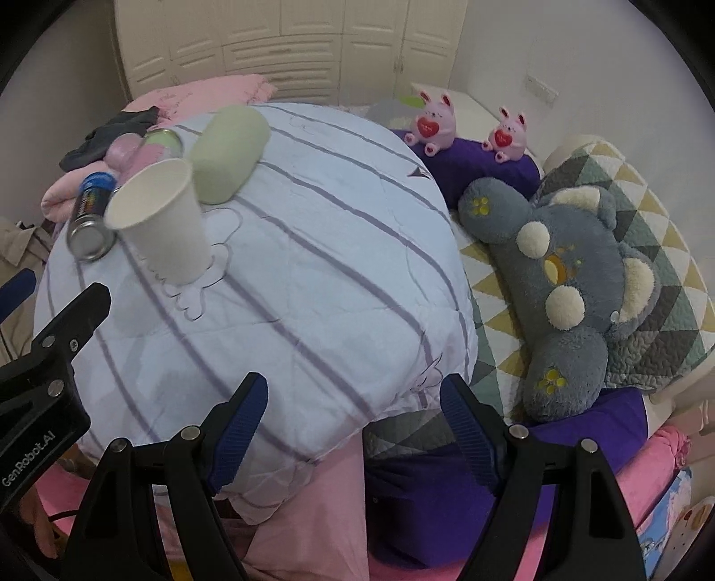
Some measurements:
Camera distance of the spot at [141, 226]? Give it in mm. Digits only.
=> 125
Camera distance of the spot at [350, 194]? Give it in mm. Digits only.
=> 258
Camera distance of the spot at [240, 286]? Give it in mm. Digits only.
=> 200
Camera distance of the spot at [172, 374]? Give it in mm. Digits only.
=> 162
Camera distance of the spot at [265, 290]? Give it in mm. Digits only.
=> 200
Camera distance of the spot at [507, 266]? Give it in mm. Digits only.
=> 601
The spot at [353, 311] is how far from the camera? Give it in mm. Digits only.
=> 197
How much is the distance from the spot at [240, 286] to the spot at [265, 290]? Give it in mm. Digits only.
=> 21
